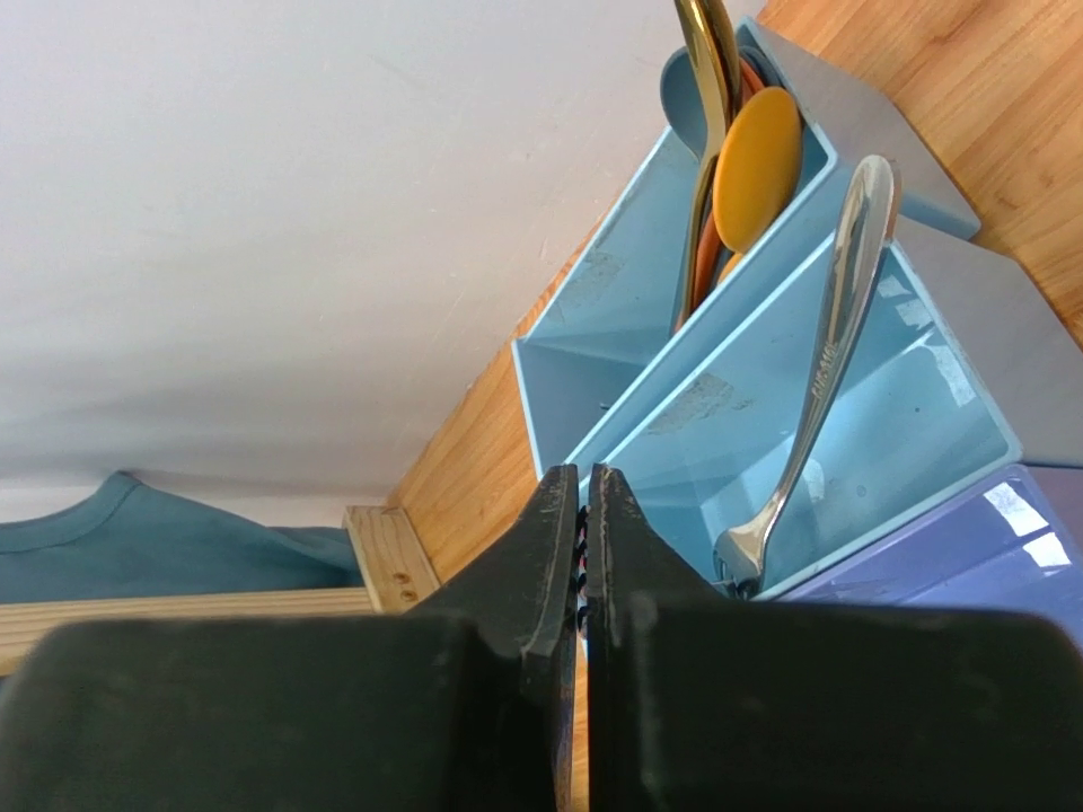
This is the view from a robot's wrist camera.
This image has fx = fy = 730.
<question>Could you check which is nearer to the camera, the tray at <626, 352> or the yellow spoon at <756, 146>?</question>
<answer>The yellow spoon is closer.</answer>
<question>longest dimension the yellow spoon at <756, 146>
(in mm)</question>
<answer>It's about 44 millimetres long.</answer>
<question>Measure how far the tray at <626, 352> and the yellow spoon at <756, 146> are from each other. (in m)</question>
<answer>roughly 0.171 metres</answer>
